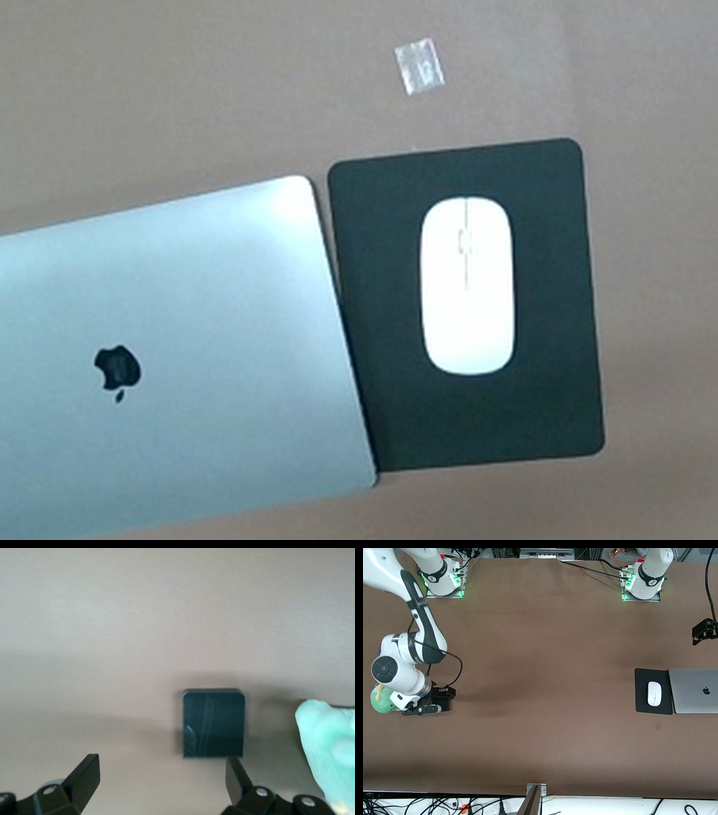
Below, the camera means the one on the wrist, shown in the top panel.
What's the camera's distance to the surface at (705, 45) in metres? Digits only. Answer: 0.523
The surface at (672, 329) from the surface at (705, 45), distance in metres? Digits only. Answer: 0.176
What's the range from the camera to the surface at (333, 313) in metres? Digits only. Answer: 0.573
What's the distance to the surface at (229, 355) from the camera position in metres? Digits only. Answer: 0.588
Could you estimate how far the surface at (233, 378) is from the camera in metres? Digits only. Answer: 0.589
